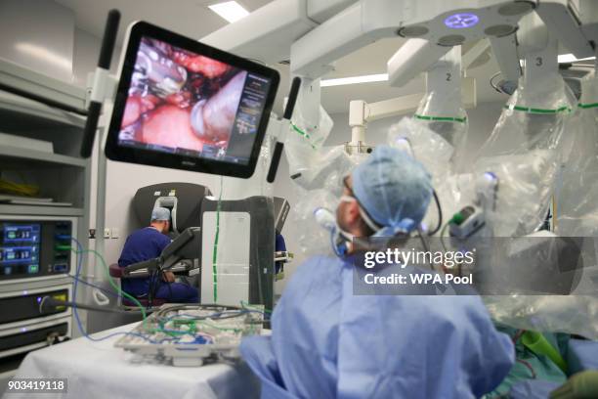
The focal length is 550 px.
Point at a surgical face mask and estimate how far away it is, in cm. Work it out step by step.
Pixel: (334, 231)
Edges: (320, 207), (346, 253)
Apparent size = √((346 − 320)² + (253 − 207)²) = 53 px
Real size ≈ 15.7 cm
Distance from the camera = focal length × real size / apparent size = 550 × 15.7 / 53 = 162.9 cm
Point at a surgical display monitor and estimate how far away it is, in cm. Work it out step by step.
Pixel: (190, 105)
Edges: (119, 85), (266, 126)
Apparent size = √((266 − 119)² + (126 − 85)²) = 153 px
Real size ≈ 48.6 cm
Distance from the camera = focal length × real size / apparent size = 550 × 48.6 / 153 = 174.7 cm
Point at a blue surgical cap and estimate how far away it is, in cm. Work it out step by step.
Pixel: (392, 190)
Edges: (376, 147), (407, 232)
Apparent size = √((407 − 376)² + (232 − 147)²) = 90 px
Real size ≈ 25.1 cm
Distance from the camera = focal length × real size / apparent size = 550 × 25.1 / 90 = 153.4 cm
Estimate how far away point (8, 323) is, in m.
1.91
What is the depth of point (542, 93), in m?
2.12
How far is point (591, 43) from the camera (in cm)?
208.4
